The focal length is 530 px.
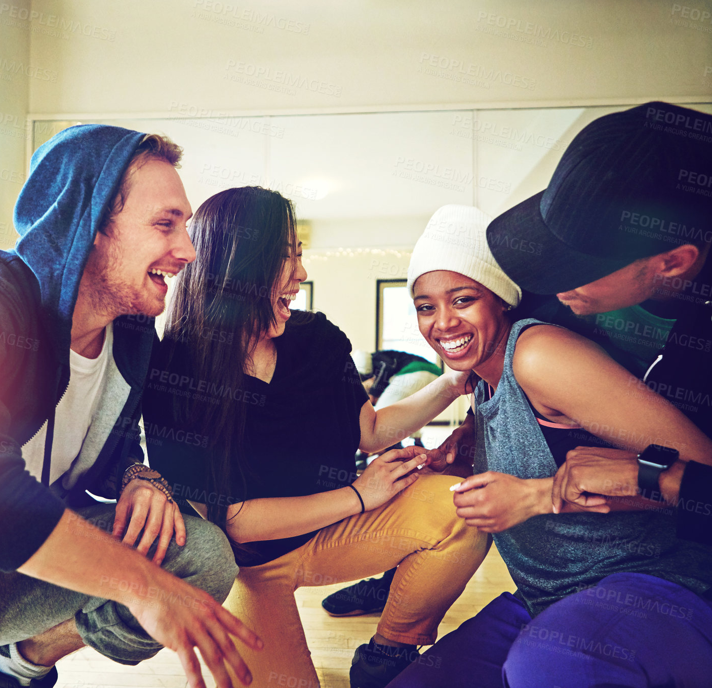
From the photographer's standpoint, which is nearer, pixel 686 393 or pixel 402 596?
pixel 686 393

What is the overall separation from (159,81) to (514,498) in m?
1.85

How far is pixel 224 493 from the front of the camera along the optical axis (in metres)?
1.19

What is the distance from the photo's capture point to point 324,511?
1237 millimetres

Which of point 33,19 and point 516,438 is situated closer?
point 516,438

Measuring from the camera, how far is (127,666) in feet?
4.10

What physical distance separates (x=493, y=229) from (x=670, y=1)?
4.04 feet

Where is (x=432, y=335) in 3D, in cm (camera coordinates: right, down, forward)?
(17, -2, 120)

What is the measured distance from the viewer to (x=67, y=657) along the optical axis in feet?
4.20

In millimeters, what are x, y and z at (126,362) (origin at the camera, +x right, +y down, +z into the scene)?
(-513, 42, 1187)

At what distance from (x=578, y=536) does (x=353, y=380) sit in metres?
0.62

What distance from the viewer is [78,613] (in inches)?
41.4

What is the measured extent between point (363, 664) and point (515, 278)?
3.11 ft

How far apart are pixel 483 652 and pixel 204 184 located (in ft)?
4.53

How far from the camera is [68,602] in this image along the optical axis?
1027 mm

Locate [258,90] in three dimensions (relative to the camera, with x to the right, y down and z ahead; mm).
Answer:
(-348, -906, 1898)

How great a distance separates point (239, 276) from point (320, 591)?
0.84 m

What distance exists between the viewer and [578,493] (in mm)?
1009

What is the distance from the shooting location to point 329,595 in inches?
54.0

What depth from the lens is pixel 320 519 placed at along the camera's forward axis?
124cm

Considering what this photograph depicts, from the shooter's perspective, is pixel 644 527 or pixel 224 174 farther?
pixel 224 174

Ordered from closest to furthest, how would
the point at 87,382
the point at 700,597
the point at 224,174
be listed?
the point at 700,597, the point at 87,382, the point at 224,174

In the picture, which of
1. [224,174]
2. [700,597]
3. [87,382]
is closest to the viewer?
[700,597]
